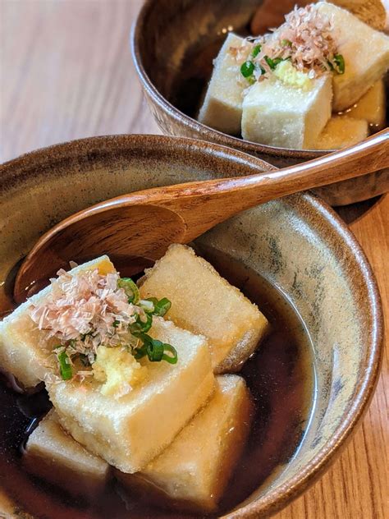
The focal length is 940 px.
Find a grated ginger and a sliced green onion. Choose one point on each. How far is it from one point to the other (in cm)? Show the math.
Grated ginger: at (117, 371), depth: about 30.3 cm
Sliced green onion: at (156, 351), depth: about 30.9 cm
Offset in the image plane: about 1.4 cm
Depth offset = 30.9 - 30.3 = 0.6 cm
Straight-line distance = sqrt(offset in the image plane^2 + depth offset^2) = sqrt(1.4^2 + 0.6^2) = 1.5 cm
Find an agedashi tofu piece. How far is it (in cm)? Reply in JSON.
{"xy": [142, 406], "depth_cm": 29.4}
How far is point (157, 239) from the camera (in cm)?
36.8
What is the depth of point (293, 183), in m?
0.337
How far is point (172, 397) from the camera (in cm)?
30.4
